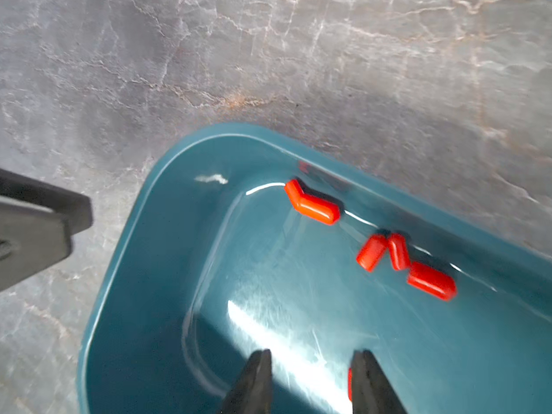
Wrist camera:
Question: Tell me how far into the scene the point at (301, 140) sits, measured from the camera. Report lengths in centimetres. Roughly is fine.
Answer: ~18 centimeters

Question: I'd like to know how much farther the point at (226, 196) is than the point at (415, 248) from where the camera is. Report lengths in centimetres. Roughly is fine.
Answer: ~4 centimeters

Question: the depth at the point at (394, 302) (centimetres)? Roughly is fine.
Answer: ~16 centimeters

